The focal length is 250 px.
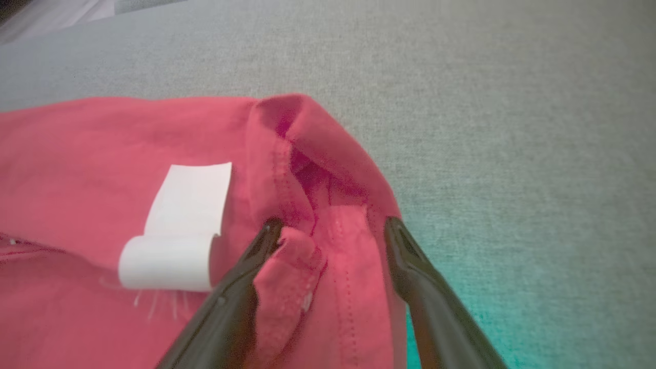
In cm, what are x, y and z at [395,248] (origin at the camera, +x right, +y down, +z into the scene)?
(2.3, 1.5, 8.7)

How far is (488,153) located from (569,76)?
8.3cm

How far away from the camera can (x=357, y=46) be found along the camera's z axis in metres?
0.165

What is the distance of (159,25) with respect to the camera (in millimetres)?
223

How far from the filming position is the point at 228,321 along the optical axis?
0.212 feet

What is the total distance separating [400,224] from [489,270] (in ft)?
0.130

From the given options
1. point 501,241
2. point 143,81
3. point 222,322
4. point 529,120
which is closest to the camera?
point 222,322

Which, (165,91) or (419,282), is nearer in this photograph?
(419,282)

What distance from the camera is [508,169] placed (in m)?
0.114

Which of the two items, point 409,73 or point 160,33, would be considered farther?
point 160,33

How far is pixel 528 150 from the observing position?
0.118 m

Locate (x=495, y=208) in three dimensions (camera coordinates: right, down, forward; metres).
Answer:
(0.071, 0.001, 0.107)

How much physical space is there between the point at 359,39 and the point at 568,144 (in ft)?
0.447

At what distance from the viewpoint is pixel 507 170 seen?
4.50 inches

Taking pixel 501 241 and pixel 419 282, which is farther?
pixel 501 241

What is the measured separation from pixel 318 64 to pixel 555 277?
164mm

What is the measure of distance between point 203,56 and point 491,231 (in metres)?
0.211

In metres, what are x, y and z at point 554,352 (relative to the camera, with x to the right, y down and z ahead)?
(0.080, 0.052, 0.085)

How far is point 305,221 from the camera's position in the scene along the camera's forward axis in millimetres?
100

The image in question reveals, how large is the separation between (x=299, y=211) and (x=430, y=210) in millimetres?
57

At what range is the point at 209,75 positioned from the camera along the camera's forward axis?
165mm

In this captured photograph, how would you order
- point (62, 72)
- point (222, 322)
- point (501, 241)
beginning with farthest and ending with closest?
point (62, 72), point (501, 241), point (222, 322)

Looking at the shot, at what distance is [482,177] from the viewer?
114 mm
